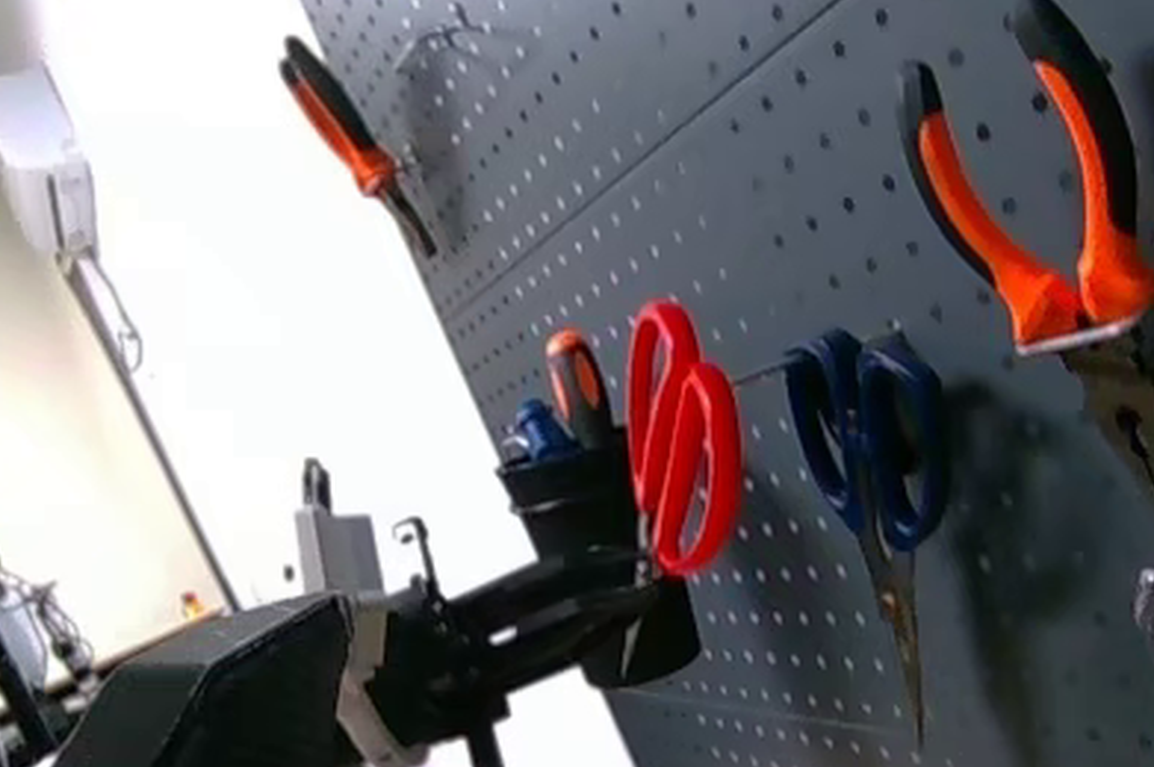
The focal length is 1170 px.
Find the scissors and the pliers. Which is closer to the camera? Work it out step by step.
Scissors: pixel (866, 402), depth ≈ 40.9 cm
Pliers: pixel (308, 78), depth ≈ 72.4 cm
Depths: 40.9 < 72.4
Closer: scissors
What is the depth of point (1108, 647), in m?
0.394
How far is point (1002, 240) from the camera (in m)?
0.316
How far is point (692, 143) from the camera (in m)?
0.474
